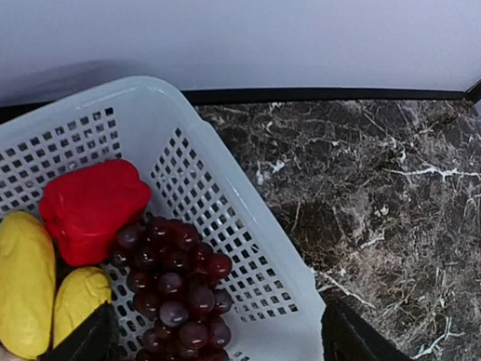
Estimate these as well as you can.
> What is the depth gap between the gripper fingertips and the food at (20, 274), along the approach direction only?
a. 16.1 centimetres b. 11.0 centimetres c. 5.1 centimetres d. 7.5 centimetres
d.
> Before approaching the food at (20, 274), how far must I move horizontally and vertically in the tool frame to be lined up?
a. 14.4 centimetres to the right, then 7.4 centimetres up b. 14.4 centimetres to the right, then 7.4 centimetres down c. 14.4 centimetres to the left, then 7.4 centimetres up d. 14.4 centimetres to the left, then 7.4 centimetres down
d.
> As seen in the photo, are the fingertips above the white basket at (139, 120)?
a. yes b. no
b.
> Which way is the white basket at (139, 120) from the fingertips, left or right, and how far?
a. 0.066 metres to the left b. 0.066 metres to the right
a.
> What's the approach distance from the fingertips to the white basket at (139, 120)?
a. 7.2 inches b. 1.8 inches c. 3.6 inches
a.
